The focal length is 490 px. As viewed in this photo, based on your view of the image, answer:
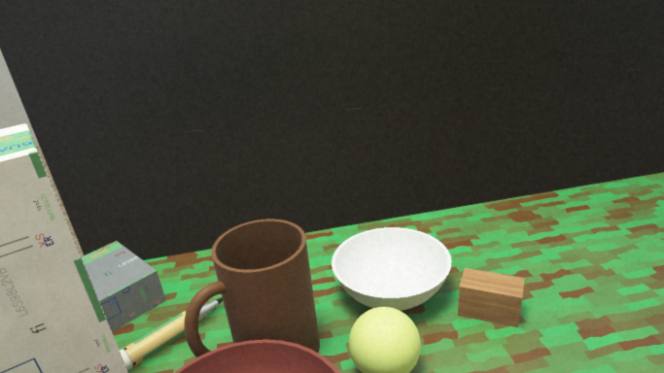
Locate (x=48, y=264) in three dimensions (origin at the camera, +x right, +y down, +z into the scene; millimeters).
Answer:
(-159, 44, 273)

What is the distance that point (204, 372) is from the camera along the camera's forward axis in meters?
0.35

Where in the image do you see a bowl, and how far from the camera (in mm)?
(391, 267), 505 mm

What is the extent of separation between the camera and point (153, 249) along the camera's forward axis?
955mm

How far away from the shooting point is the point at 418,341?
368 mm

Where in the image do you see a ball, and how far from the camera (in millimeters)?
(384, 344), 354 millimeters

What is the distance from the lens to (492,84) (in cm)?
93.1

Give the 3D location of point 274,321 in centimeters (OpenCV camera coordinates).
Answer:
(-4.3, 10.2, 36.5)

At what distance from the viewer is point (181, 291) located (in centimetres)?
50.9

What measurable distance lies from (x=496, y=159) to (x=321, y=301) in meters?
0.66

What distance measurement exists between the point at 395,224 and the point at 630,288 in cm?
25.1

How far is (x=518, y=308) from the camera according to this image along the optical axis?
41.2 cm

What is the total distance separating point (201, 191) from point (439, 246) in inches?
22.40

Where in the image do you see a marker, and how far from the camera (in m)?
[160,337], 0.428 m

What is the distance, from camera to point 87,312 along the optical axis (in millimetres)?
295

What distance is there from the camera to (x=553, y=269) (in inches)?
19.23

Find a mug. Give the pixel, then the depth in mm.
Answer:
[261, 291], 351 mm
